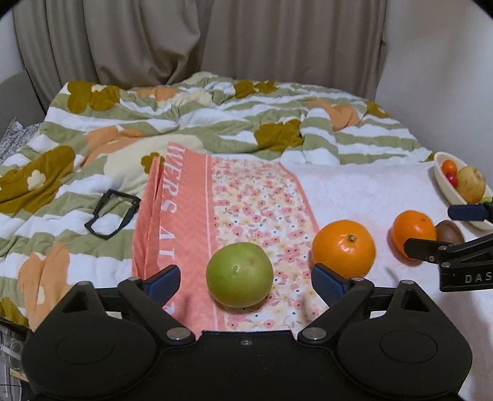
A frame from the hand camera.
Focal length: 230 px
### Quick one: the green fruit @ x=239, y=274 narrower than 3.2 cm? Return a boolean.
false

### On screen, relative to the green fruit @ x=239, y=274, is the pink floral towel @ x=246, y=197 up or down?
up

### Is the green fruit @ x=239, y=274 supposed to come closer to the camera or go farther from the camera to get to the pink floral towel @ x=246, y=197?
farther

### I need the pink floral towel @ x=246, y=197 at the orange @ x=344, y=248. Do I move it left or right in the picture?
right

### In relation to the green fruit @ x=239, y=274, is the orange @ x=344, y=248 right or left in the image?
right

